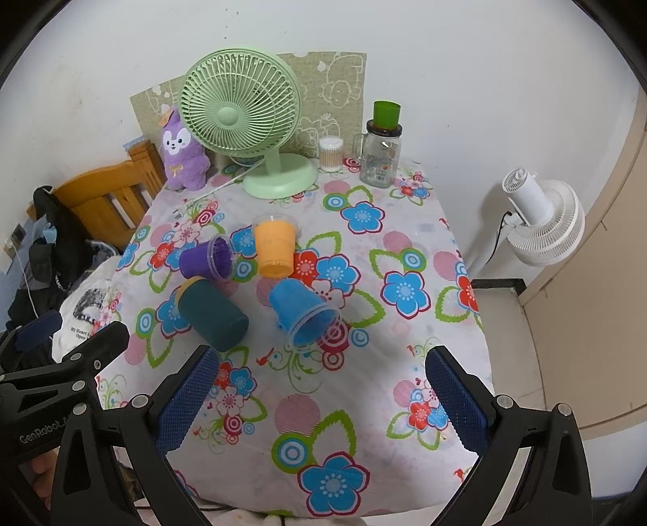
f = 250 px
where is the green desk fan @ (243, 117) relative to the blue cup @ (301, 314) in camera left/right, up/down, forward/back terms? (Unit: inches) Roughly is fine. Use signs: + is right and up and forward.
[-4, +11, +1]
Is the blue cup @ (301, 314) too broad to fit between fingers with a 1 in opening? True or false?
True.
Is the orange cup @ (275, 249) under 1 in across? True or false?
False.
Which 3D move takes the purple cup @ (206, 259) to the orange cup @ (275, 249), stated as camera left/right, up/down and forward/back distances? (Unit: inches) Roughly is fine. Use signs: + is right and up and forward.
[+4, +1, +1]
